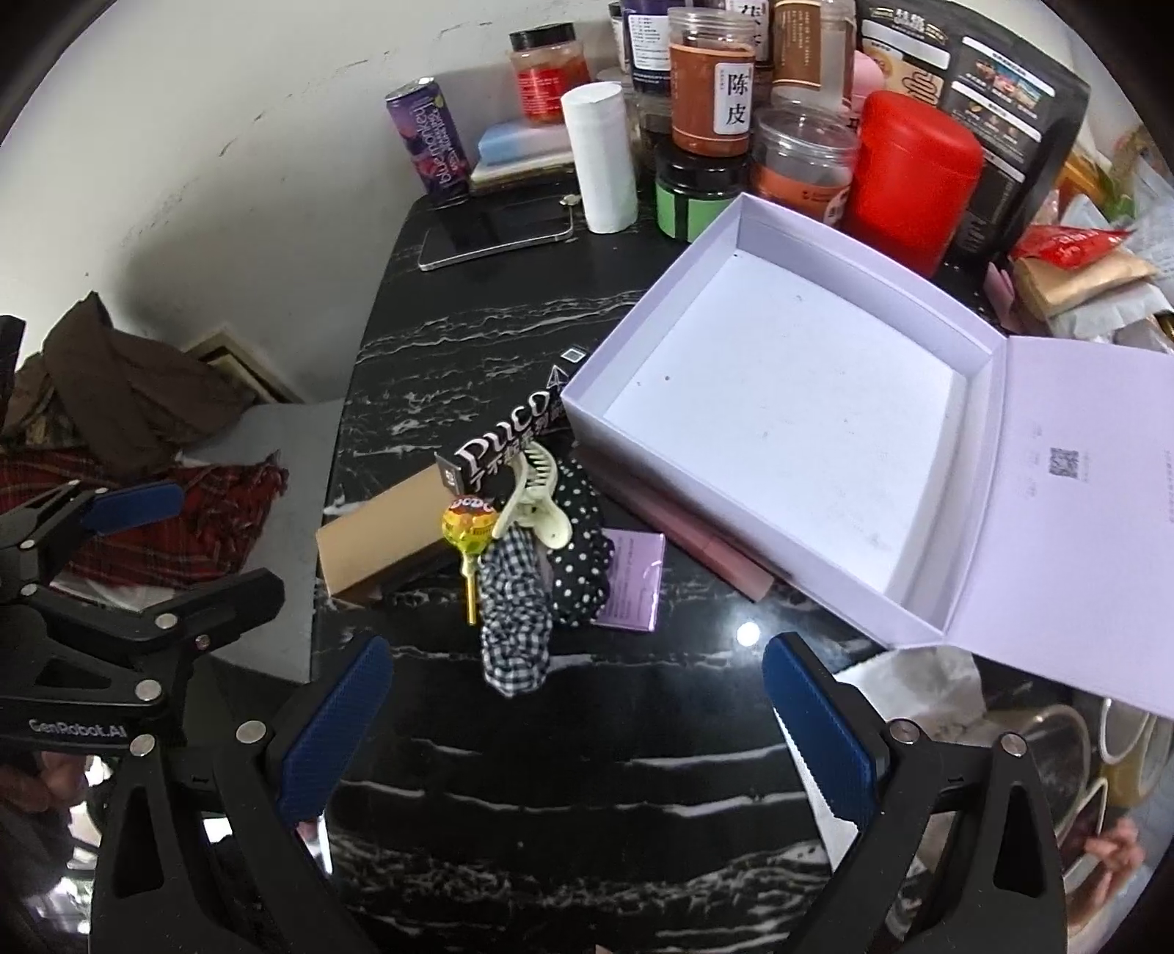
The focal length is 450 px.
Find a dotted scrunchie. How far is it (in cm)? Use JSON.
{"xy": [580, 544], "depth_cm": 21.0}
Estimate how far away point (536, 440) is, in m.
0.28
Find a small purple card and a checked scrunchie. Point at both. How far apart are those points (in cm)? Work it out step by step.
Small purple card: at (633, 580), depth ≈ 22.3 cm
Checked scrunchie: at (514, 617), depth ≈ 20.4 cm
Gap across the image ≈ 5.9 cm
Depth gap = 22.3 - 20.4 = 1.9 cm
Total distance = sqrt(gap across the image^2 + depth gap^2) = sqrt(5.9^2 + 1.9^2) = 6.2 cm
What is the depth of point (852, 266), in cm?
24.7
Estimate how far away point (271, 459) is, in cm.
66.5
